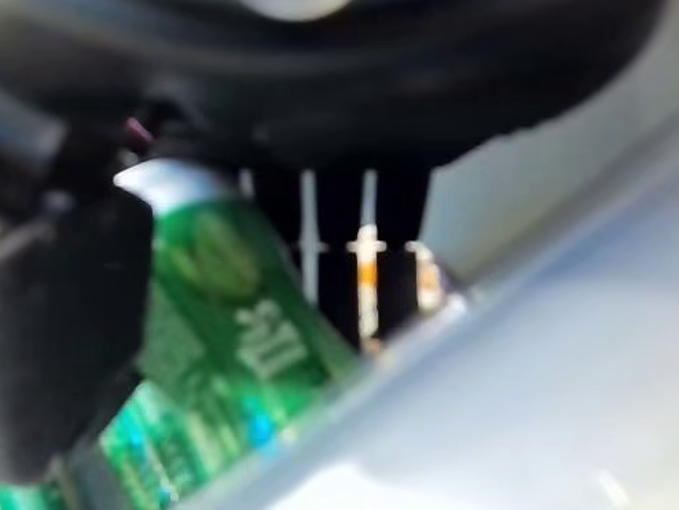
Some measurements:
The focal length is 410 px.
the depth at the point at (653, 110)? Roughly is fine. -> Somewhere near 226 mm.
Depth to the point at (550, 437), please. Roughly is fine. -> I'd say 61 mm.
Is the camera more than 200 mm away from the point at (348, 432)? Reply YES or NO. -> NO
Checking: how far is the point at (572, 322) from the point at (653, 110)? Roughly is fine. -> Around 227 mm.
Camera-to-point at (175, 326) range? Roughly is fine. -> 72 mm or so.
